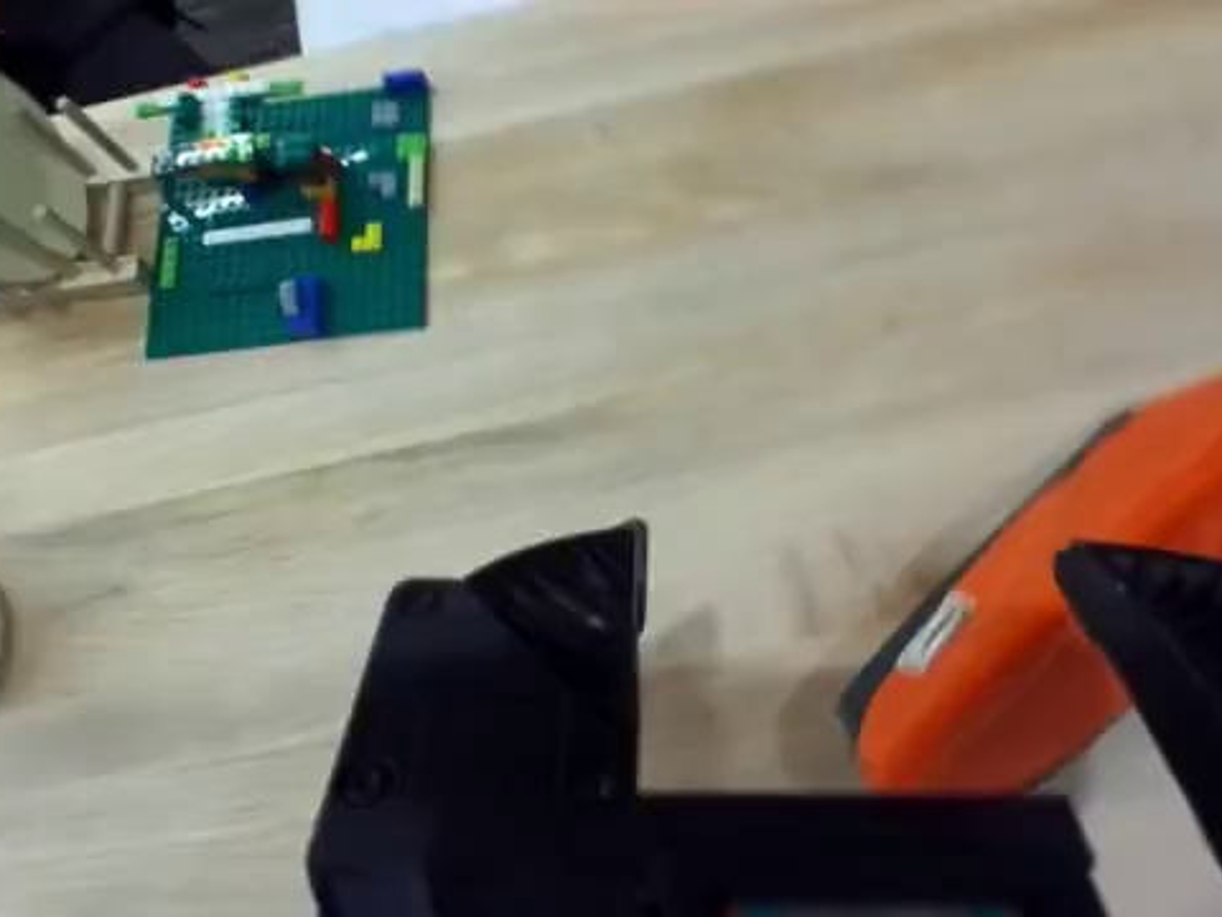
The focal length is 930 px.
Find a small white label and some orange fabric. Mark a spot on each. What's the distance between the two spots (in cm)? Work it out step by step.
Small white label: at (953, 610), depth ≈ 36.4 cm
Orange fabric: at (1179, 485), depth ≈ 33.4 cm
Offset across the image ≈ 8.7 cm
Depth offset = 36.4 - 33.4 = 3.0 cm
Distance = √(offset across the image² + depth offset²) = √(8.7² + 3.0²) = 9.2 cm
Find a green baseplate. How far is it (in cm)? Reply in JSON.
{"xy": [212, 314], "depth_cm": 52.0}
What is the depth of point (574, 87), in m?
0.54
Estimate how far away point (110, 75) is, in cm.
110.3
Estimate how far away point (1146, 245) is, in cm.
46.3
